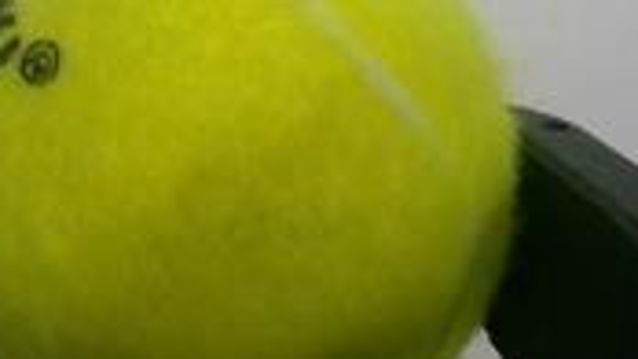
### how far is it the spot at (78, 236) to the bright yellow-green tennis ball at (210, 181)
0.4 inches

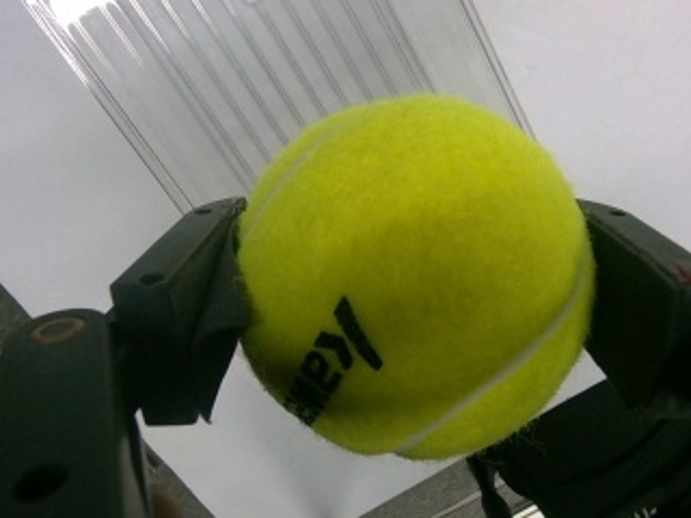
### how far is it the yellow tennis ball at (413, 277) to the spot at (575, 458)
12.1 inches

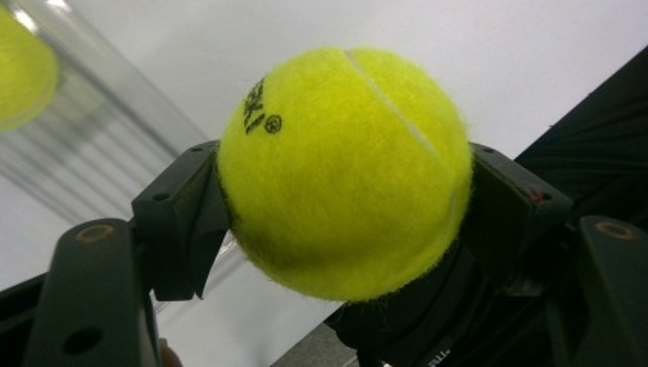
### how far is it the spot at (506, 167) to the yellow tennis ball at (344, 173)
1.9 inches

